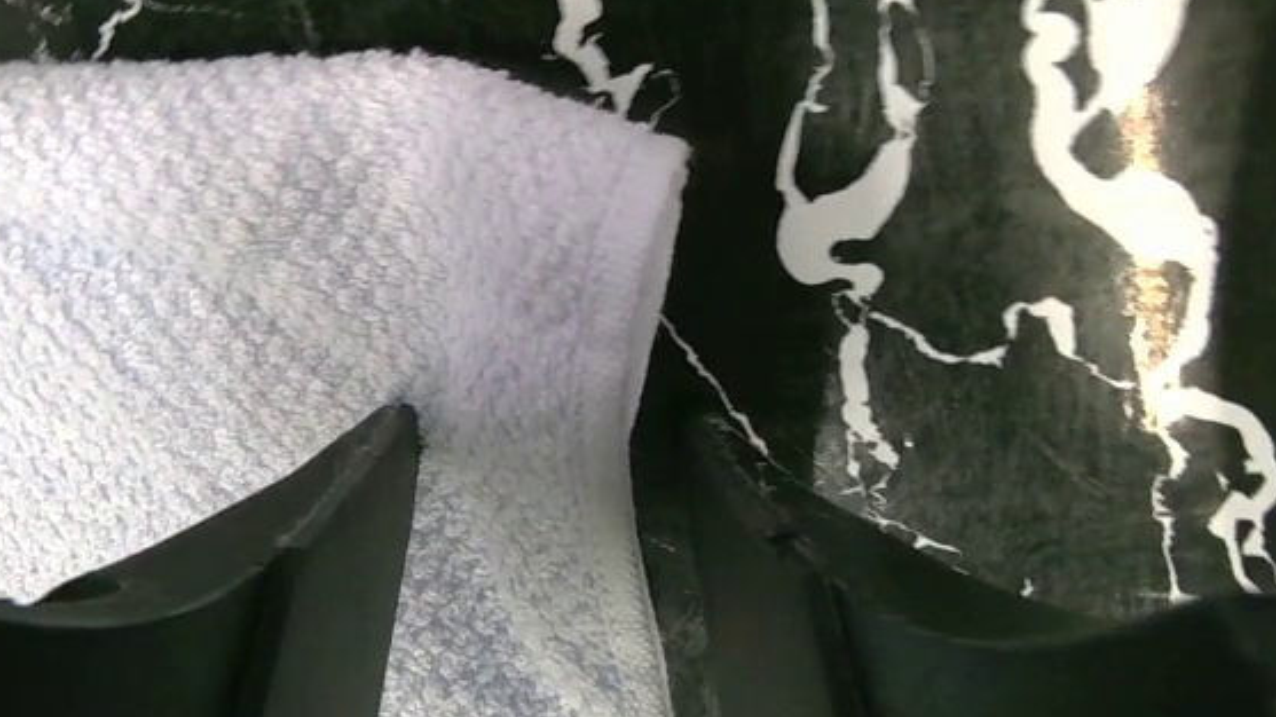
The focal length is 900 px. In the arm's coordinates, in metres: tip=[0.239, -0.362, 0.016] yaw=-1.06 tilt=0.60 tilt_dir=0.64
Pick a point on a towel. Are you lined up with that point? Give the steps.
Towel: pixel (122, 285)
Where the gripper would land, going straight down: (548, 442)
Offset right in the image ≈ -0.067 m
Offset up in the image ≈ 0.026 m
Image right, in the arm's axes = (cos(yaw), sin(yaw)) = (cos(-1.06), sin(-1.06)) = (0.489, -0.872)
Image up, in the arm's axes = (-sin(yaw), cos(yaw)) = (0.872, 0.489)
Move = offset right × image right + offset up × image up = -0.067 × (0.489, -0.872) + 0.026 × (0.872, 0.489) = (-0.010, 0.071) m
Target = tip + move = (0.239, -0.362) + (-0.010, 0.071) = (0.229, -0.291) m
Distance to move = √((-0.010)² + 0.071²) = 0.072 m
Lined up (within 0.02 m)? 0.072 ≥ 0.02, so no
